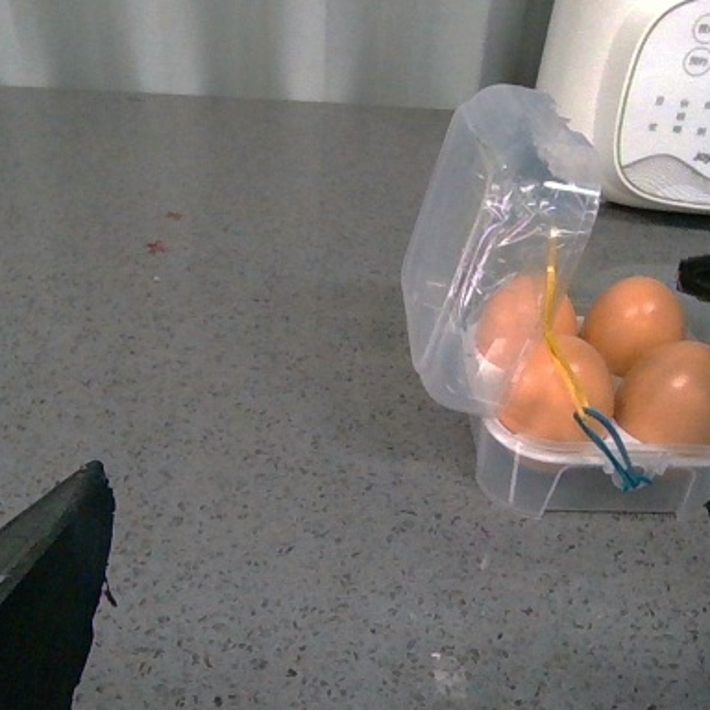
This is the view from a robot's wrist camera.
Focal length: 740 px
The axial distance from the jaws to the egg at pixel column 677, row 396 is 126 millimetres.
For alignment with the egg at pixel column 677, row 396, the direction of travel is right.
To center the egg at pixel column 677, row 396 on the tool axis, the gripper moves 102 millimetres right and 72 millimetres down.
